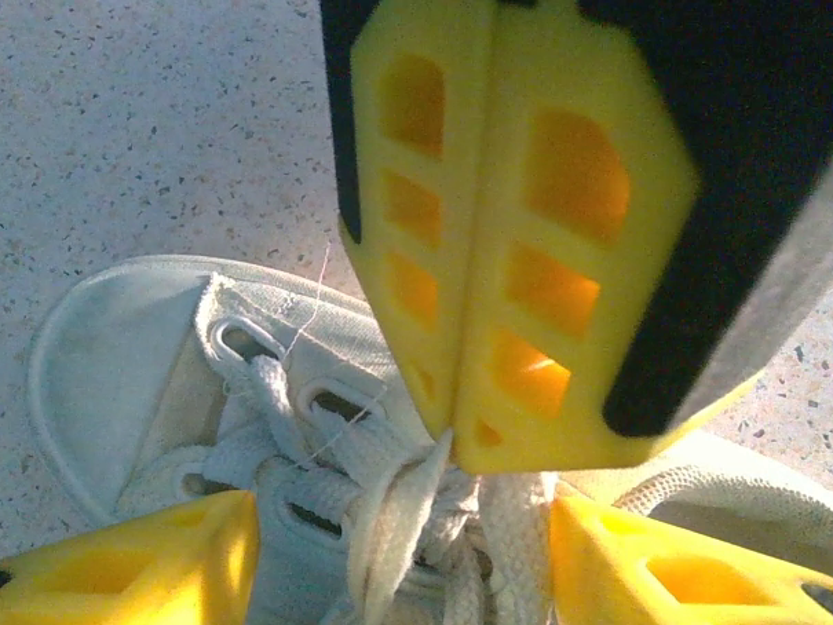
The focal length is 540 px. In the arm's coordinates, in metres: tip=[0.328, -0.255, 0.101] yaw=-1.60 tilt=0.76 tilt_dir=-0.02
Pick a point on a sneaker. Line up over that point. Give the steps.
Sneaker: at (190, 377)
Spot straight below the gripper: (400, 526)
Error right in the picture ≈ -0.055 m
Error up in the picture ≈ 0.033 m
Picture right, in the arm's axes = (cos(yaw), sin(yaw)) = (cos(-1.60), sin(-1.60)) = (-0.029, -1.000)
Picture up, in the arm's axes = (-sin(yaw), cos(yaw)) = (1.000, -0.029)
Move = error right × picture right + error up × picture up = -0.055 × (-0.029, -1.000) + 0.033 × (1.000, -0.029) = (0.035, 0.054) m
Target = tip + move = (0.328, -0.255) + (0.035, 0.054) = (0.363, -0.201) m
Distance to move = √(0.035² + 0.054²) = 0.064 m
Already lined up (within 0.02 m)? 0.064 ≥ 0.02, so no
